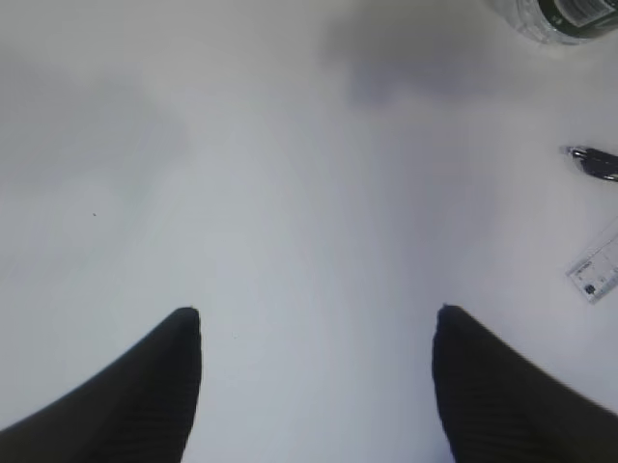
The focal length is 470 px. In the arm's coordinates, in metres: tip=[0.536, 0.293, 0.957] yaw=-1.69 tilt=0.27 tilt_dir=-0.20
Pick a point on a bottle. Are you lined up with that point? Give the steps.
Bottle: pixel (552, 21)
Where the gripper would land: (307, 236)
Gap right in the picture ≈ 0.133 m
Gap up in the picture ≈ 0.126 m
Picture right, in the arm's axes = (cos(yaw), sin(yaw)) = (cos(-1.69), sin(-1.69)) = (-0.119, -0.993)
Picture up, in the arm's axes = (-sin(yaw), cos(yaw)) = (0.993, -0.119)
Move = gap right · picture right + gap up · picture up = 0.133 · (-0.119, -0.993) + 0.126 · (0.993, -0.119) = (0.109, -0.147) m
Goal = tip + move = (0.536, 0.293) + (0.109, -0.147) = (0.645, 0.146) m
Distance to move = √(0.109² + (-0.147)²) = 0.183 m
Lined up (within 0.02 m)? 0.183 ≥ 0.02, so no
